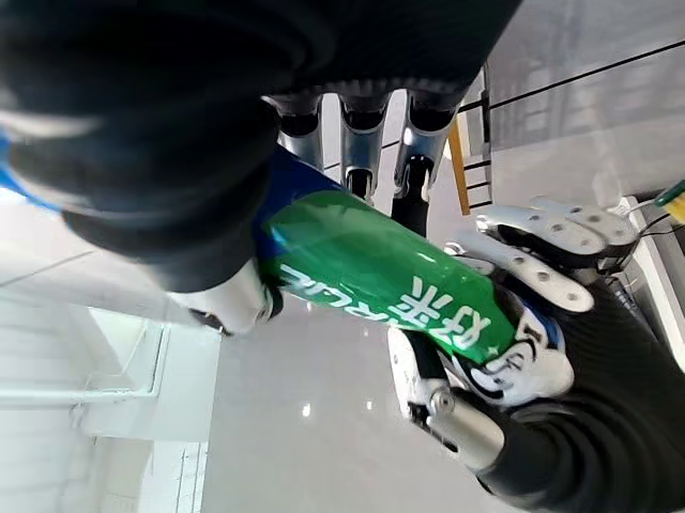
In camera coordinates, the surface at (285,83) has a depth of 2.6 inches.
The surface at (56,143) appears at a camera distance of 1.8 inches.
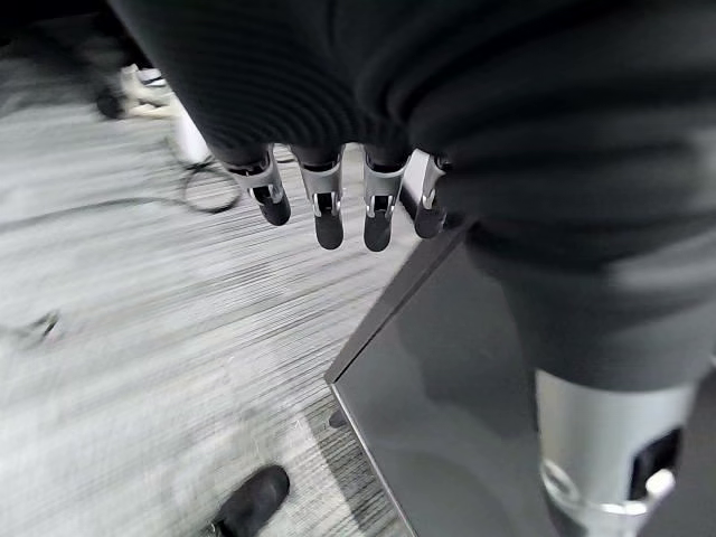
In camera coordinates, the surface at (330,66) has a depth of 2.4 inches.
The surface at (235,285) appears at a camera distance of 29.6 inches.
